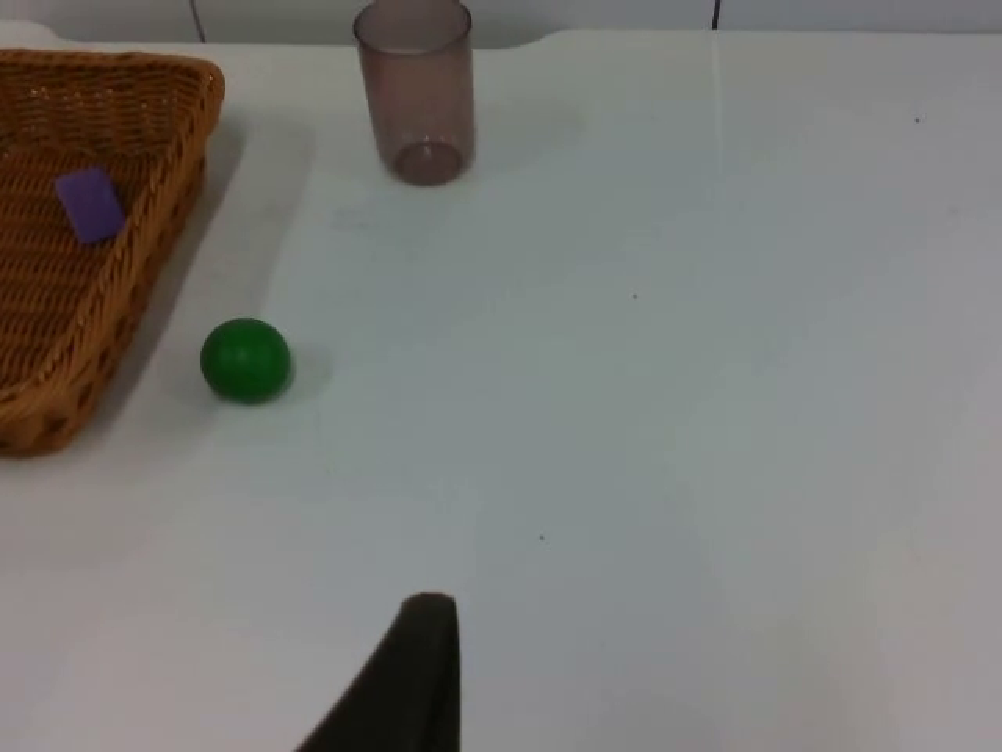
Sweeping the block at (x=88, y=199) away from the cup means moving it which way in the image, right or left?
left

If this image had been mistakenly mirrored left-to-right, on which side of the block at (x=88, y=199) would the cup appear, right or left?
left

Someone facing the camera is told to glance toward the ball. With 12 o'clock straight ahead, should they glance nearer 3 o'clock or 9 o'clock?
3 o'clock

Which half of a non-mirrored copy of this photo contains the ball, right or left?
left

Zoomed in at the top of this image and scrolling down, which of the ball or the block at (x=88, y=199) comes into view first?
the block

